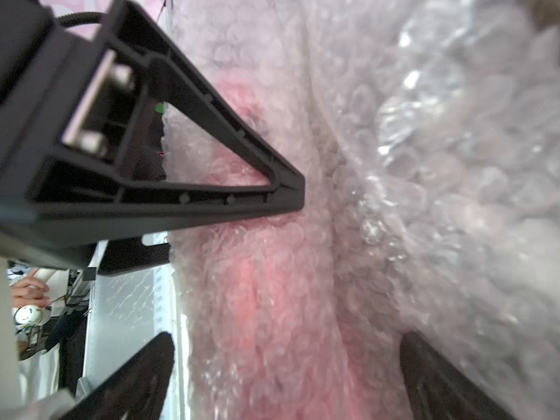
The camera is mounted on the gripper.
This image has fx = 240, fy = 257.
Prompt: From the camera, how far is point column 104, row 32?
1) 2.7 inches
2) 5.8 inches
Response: 1

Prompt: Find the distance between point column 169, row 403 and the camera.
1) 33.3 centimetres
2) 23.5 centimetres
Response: 2

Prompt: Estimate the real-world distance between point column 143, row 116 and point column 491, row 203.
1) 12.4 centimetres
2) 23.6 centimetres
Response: 1

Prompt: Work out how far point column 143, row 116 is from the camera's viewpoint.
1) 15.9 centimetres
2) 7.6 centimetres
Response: 2

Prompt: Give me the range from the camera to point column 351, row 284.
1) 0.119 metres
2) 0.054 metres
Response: 1

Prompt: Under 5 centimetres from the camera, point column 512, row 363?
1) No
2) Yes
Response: 1

